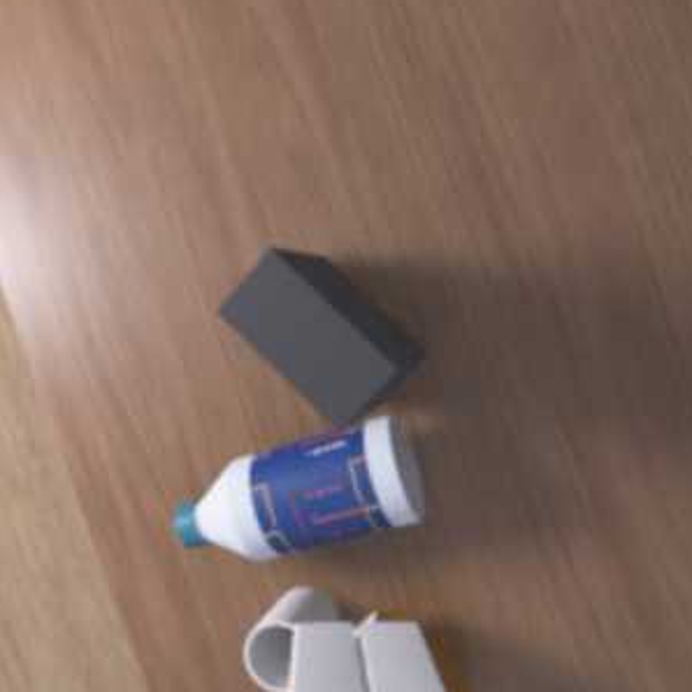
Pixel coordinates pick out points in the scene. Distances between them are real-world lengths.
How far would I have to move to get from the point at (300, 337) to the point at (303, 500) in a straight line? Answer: ~0.112 m
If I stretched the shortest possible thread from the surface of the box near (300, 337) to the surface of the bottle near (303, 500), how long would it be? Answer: ~0.005 m
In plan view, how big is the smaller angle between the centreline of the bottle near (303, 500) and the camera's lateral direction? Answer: ~18°
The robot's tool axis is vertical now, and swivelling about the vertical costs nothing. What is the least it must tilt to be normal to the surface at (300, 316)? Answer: ~0°
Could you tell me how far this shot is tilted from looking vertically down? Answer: ~13°
